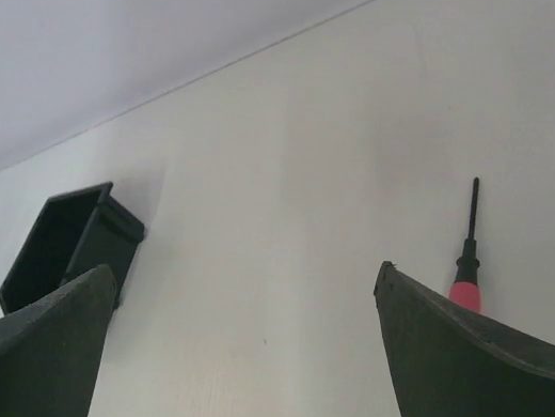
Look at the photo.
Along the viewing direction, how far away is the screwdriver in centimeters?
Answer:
About 31.3 cm.
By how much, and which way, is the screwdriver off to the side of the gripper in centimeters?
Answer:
15.0 cm to the right, more or less.
